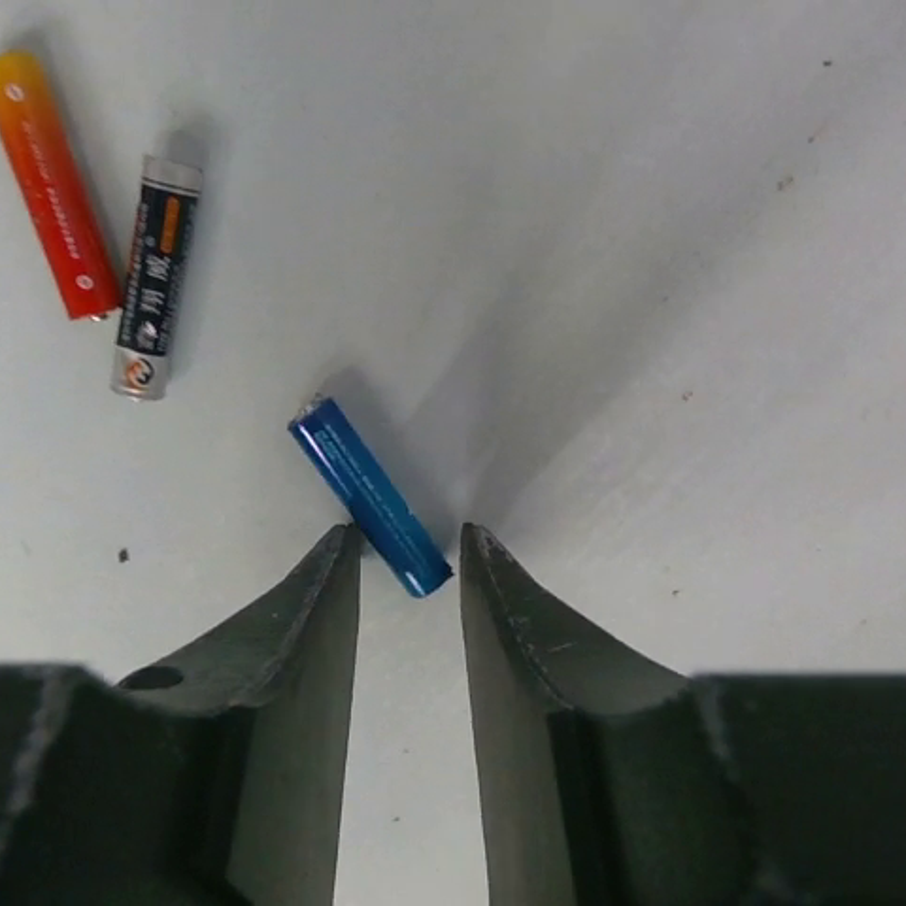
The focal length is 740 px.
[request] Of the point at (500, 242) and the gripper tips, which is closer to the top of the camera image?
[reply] the point at (500, 242)
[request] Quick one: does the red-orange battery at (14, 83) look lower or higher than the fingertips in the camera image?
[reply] higher
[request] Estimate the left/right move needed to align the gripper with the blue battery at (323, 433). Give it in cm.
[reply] 1.6 cm left
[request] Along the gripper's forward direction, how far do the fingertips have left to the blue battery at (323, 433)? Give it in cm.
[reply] 1.1 cm
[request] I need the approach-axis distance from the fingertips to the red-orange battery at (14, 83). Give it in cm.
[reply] 4.0 cm
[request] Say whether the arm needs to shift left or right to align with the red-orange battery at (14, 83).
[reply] left
